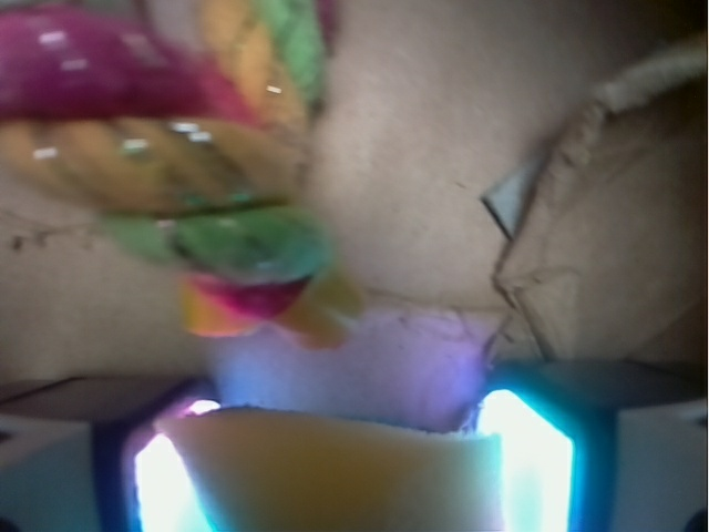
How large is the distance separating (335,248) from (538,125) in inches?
2.03

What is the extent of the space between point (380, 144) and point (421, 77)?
0.054 ft

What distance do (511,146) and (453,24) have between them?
2.8 centimetres

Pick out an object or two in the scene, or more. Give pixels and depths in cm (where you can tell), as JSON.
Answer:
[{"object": "green sponge", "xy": [342, 483]}, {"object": "bag wall", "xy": [597, 222], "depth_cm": 7.8}]

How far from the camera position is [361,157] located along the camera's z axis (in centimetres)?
7.7

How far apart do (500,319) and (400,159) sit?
42 millimetres

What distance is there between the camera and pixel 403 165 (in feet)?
0.254

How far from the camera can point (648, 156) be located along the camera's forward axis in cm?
7.6

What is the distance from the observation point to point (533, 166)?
7.7 cm

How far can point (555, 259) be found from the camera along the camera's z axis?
0.257 feet

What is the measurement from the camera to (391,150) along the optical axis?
7.7 cm

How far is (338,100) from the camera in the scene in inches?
2.91

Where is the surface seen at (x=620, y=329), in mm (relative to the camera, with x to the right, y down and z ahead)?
(66, 14, 81)

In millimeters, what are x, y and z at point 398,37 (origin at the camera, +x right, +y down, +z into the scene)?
(13, -48, 73)

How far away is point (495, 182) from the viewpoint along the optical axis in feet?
0.256
